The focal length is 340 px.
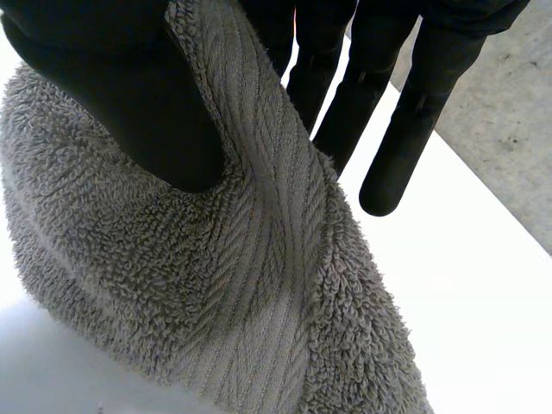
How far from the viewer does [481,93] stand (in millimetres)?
570

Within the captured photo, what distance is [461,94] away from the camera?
59.0cm

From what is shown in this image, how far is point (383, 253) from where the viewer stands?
0.27 meters

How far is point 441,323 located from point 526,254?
323 millimetres

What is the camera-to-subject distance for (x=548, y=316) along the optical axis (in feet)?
1.25

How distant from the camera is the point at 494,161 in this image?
575mm

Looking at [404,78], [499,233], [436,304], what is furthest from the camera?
[404,78]

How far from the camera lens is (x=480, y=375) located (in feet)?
0.80

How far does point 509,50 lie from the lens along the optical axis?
1.754 feet

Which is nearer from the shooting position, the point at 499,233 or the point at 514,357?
the point at 514,357

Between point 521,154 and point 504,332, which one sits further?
point 521,154

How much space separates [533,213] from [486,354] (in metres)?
0.40

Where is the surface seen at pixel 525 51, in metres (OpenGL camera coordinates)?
(0.392, 0.237, -0.522)

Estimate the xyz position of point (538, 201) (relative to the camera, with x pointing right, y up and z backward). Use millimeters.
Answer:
(430, 4, -544)

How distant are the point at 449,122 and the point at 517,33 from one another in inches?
6.27

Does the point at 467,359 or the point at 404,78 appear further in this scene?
the point at 404,78

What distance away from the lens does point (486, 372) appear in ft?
0.82

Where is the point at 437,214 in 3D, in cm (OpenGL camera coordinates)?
(18.6, -1.2, -38.3)

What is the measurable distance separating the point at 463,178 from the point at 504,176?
0.317ft

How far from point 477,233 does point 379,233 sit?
20.8 centimetres

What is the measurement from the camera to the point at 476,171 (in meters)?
0.60

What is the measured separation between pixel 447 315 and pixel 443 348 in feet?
0.11

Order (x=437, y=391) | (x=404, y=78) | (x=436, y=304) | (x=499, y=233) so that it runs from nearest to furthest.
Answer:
(x=437, y=391)
(x=436, y=304)
(x=499, y=233)
(x=404, y=78)
